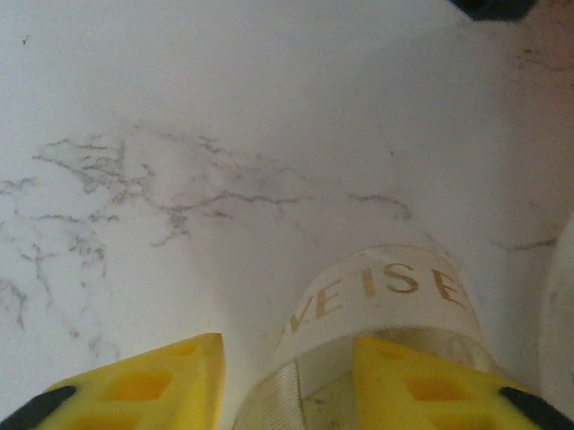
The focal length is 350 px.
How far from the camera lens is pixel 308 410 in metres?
0.092

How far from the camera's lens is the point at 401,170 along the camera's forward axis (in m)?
0.103

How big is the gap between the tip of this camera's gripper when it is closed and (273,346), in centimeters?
0.9

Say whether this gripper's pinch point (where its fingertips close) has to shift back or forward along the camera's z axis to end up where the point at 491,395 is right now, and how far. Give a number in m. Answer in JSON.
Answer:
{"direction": "back", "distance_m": 0.031}

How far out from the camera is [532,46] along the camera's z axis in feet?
0.336

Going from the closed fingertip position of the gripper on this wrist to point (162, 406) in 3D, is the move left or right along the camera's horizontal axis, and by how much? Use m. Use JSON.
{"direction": "left", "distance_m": 0.022}

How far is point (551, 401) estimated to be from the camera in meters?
0.086

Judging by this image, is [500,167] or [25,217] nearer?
[500,167]

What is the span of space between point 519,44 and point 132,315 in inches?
5.66

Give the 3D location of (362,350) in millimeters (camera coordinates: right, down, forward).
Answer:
(18, 32, 84)

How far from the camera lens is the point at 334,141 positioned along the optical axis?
0.356 feet

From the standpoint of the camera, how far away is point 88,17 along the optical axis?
136 mm

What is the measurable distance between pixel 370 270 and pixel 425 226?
0.88 inches

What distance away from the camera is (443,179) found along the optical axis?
0.101 m

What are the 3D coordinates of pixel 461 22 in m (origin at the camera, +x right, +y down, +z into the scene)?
(0.054, -0.060, 0.108)

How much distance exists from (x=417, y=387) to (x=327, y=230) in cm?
4.7

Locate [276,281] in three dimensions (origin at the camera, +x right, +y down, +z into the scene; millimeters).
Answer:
(-3, 19, 104)

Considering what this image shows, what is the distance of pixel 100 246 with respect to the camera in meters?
0.117

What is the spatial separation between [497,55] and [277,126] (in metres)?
0.069

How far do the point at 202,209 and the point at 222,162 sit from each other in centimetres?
1.6

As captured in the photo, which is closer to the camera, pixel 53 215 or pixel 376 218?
pixel 376 218

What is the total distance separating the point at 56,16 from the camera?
14.0 centimetres

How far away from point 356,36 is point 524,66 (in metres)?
0.050

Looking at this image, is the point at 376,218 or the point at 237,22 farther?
the point at 237,22

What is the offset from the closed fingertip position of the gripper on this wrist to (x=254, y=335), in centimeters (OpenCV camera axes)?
(-1.0, -0.2, 1.0)
